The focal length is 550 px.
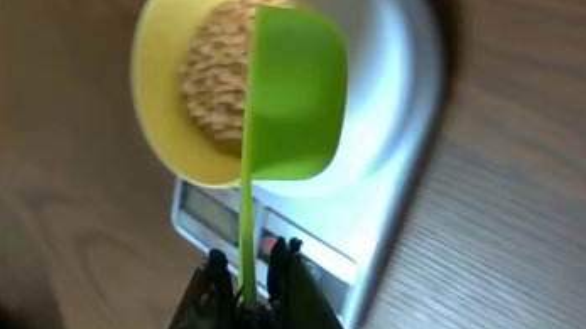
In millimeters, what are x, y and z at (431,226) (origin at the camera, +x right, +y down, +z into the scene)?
(73, 32, 306)

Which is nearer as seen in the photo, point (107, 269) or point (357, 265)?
point (357, 265)

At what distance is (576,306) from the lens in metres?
0.272

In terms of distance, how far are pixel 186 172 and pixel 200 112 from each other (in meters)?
0.041

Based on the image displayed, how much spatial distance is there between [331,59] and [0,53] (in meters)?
0.536

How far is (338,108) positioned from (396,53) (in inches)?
5.77

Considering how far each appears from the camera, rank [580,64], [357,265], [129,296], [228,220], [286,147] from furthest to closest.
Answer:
[129,296] → [228,220] → [357,265] → [580,64] → [286,147]

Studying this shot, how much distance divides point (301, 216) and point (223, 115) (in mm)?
74

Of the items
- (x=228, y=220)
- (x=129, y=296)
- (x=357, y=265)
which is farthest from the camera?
(x=129, y=296)

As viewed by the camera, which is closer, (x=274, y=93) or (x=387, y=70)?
(x=274, y=93)

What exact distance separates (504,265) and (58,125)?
1.296 ft

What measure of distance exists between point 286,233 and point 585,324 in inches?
6.04

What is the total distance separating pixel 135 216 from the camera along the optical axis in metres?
0.446

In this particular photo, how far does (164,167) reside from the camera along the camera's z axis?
1.374 feet

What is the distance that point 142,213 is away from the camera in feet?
1.443

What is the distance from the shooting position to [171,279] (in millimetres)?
430

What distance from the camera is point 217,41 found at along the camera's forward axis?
0.308 meters

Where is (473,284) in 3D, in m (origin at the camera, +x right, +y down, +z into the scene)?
(0.091, 0.060, 0.297)

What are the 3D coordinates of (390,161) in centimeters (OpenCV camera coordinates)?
(4.9, -0.2, 28.7)

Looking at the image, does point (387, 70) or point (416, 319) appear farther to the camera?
point (416, 319)

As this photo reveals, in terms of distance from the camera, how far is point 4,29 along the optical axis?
0.537 m

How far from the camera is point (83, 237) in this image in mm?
493

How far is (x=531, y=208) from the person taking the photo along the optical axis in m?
0.276
